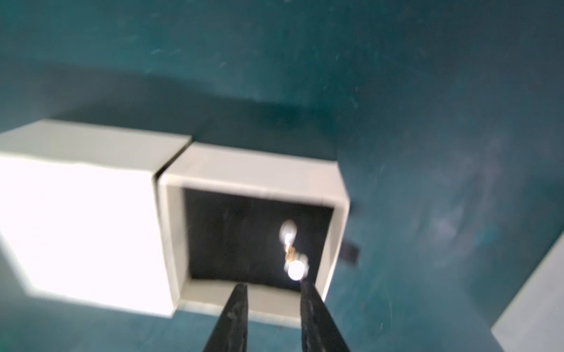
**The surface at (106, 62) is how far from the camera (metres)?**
0.103 m, roughly.

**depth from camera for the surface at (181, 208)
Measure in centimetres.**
About 10.9 cm.

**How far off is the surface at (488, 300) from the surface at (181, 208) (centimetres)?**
Just about 19.1 cm.

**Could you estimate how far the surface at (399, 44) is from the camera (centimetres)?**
9.7 cm or so.

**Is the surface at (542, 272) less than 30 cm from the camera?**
yes

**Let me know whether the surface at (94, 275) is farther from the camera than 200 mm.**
no

